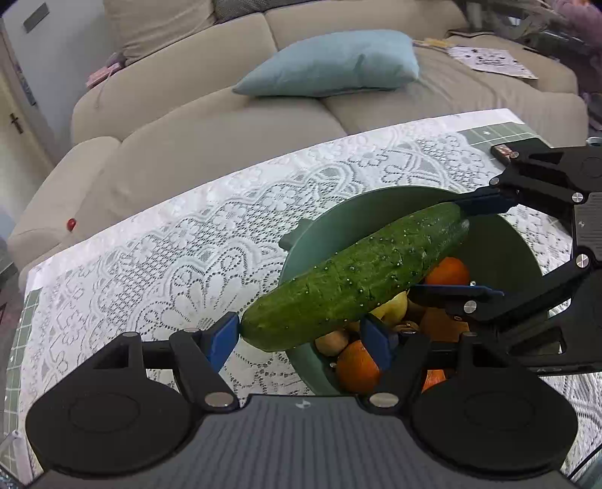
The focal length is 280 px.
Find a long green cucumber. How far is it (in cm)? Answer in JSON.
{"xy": [358, 278], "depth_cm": 13.8}
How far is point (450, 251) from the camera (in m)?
0.16
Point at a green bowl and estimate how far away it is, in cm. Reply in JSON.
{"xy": [504, 256], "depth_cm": 18.6}
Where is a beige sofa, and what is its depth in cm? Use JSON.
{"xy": [226, 124], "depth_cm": 59.4}
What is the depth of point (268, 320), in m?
0.14
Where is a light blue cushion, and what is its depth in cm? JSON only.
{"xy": [331, 64], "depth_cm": 52.8}
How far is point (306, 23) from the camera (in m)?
0.85
